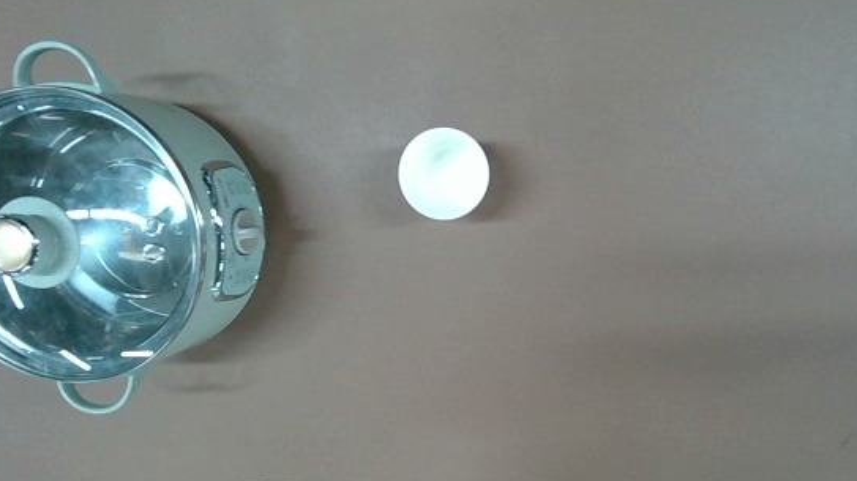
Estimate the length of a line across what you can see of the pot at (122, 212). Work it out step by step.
True span ≈ 26.2 cm
Edge pixels: (12, 366), (172, 105)
Apparent span = √((172 − 12)² + (366 − 105)²) = 306 px
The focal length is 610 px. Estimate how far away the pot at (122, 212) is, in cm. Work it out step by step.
Distance from the camera = focal length × true span / apparent span = 610 × 26.2 / 306 = 52.2 cm
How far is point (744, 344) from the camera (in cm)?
61.0
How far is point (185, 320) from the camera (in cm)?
50.1
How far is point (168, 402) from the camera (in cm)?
65.6
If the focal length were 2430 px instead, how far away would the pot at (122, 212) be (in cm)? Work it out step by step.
Distance from the camera = focal length × true span / apparent span = 2430 × 26.2 / 306 = 208.1 cm
